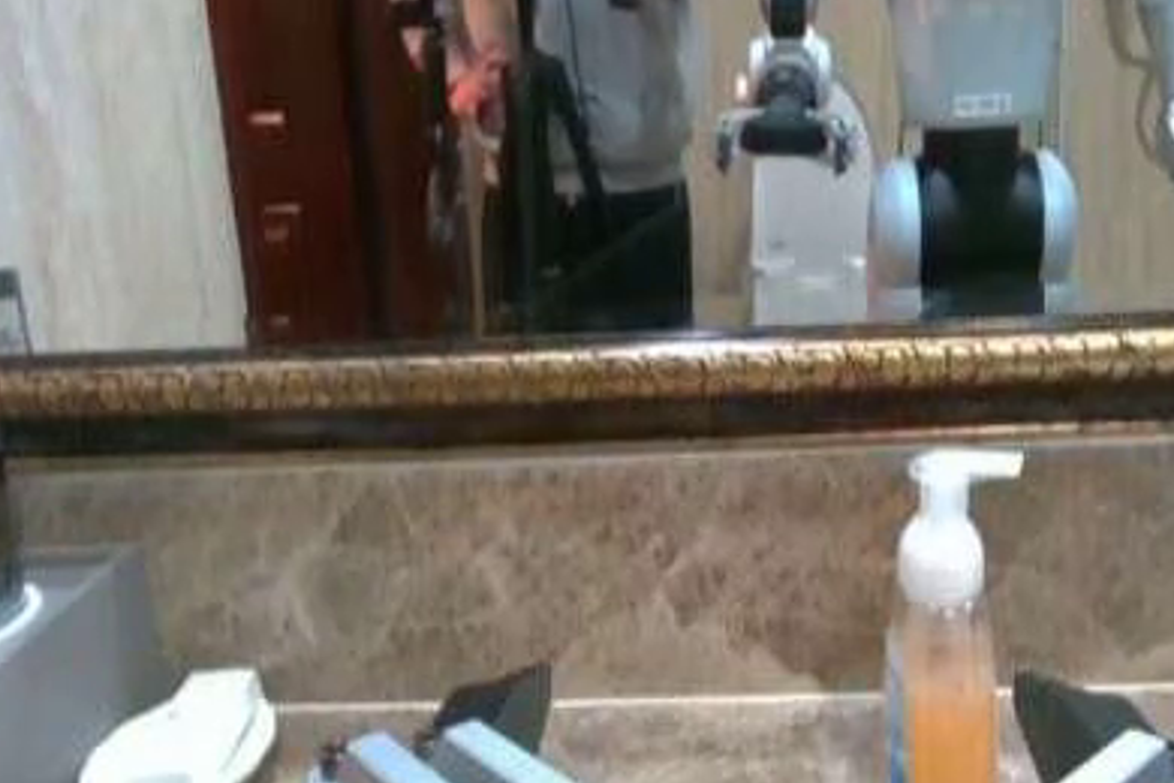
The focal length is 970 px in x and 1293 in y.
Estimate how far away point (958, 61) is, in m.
0.963
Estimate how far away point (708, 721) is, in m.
0.482
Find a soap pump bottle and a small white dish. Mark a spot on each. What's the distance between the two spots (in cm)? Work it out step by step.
Soap pump bottle: pixel (952, 636), depth ≈ 38.8 cm
Small white dish: pixel (182, 745), depth ≈ 45.2 cm
Difference across the image ≈ 35.3 cm
Depth difference = 45.2 − 38.8 = 6.4 cm
Distance = √(difference across the image² + depth difference²) = √(35.3² + 6.4²) = 35.9 cm
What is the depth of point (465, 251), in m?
1.307
